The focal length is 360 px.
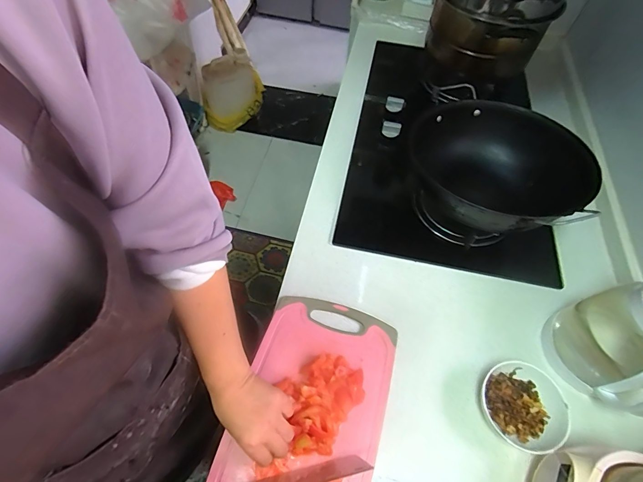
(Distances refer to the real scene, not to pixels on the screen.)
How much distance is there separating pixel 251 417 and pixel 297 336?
0.546 ft

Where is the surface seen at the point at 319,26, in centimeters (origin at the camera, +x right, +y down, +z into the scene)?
(-1.4, -142.6, 239.8)

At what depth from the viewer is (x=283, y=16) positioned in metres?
2.472

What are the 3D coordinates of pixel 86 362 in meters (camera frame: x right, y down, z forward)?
(-0.157, 0.081, 0.241)

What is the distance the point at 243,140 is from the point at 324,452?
5.336ft

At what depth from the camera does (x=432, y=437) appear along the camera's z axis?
50.7 centimetres

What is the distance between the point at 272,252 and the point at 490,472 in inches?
44.50

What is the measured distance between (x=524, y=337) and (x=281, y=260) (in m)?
1.032

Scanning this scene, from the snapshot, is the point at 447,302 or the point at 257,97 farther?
the point at 257,97

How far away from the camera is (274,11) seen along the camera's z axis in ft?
8.069

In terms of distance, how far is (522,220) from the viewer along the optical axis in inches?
19.79

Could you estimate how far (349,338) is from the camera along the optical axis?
571mm

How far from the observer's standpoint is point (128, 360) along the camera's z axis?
0.277 metres

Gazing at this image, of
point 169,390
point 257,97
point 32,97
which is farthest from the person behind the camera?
point 257,97

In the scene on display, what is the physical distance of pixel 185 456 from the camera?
20.72 inches

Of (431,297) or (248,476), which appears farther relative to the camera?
(431,297)

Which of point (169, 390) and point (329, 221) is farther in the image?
point (329, 221)

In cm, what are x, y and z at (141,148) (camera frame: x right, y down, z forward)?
(-13.0, -6.7, 26.1)

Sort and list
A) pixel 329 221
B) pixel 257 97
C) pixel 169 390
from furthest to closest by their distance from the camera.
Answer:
pixel 257 97, pixel 329 221, pixel 169 390

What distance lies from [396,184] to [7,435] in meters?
1.372

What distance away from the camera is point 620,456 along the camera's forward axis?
16.17 inches

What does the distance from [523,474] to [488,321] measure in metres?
0.210

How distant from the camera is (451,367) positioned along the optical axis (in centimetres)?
54.8
